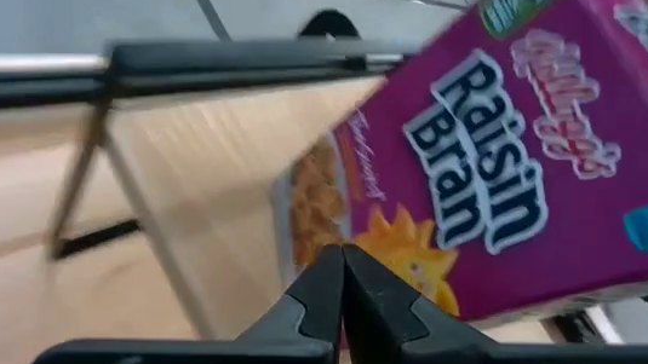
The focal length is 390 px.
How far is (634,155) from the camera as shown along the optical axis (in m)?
0.095

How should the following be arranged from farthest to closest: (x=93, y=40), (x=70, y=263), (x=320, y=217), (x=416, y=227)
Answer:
1. (x=93, y=40)
2. (x=70, y=263)
3. (x=320, y=217)
4. (x=416, y=227)

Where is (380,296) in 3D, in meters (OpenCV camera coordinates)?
(0.011, 0.022, 0.074)

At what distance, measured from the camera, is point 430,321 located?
2.53 inches

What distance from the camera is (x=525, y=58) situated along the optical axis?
0.358ft

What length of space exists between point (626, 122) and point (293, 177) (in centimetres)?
11.2

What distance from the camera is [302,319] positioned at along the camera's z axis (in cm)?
6.3

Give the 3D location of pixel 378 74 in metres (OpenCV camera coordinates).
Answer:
(0.038, -0.076, 0.283)

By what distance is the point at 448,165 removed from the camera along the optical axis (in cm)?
12.4

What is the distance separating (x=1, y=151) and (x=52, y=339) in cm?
12.5

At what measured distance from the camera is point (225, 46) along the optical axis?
0.486 ft

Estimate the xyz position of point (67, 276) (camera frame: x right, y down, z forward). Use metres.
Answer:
(-0.160, 0.059, 0.235)

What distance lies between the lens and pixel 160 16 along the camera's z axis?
1634 mm

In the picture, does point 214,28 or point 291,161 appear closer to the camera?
point 291,161

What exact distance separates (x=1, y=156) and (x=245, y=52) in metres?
0.199

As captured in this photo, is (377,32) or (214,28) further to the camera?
(377,32)

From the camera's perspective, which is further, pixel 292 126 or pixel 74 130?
pixel 74 130

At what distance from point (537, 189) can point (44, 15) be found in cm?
164.6

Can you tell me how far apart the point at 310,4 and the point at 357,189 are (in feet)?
8.709

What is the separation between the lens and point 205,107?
170 mm

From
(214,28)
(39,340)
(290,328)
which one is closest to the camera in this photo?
(290,328)

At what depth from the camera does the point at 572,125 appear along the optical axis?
10.3 cm
